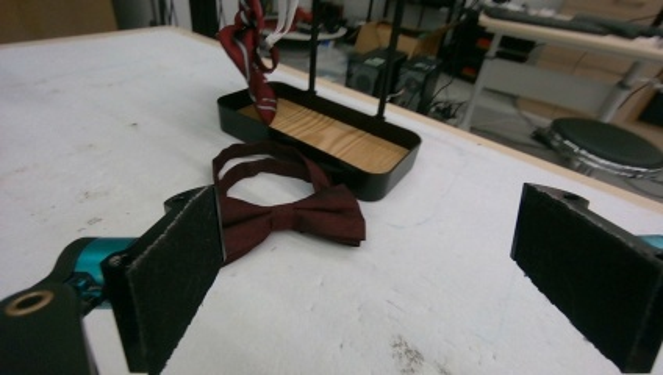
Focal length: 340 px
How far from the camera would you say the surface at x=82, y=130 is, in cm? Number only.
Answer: 32.8
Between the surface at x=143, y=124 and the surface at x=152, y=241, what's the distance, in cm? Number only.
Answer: 33.6
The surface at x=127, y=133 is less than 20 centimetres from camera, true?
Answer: No
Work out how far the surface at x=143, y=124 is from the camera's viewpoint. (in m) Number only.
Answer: 0.350
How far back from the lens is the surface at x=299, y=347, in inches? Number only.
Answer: 7.3
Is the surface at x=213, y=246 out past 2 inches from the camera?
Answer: Yes
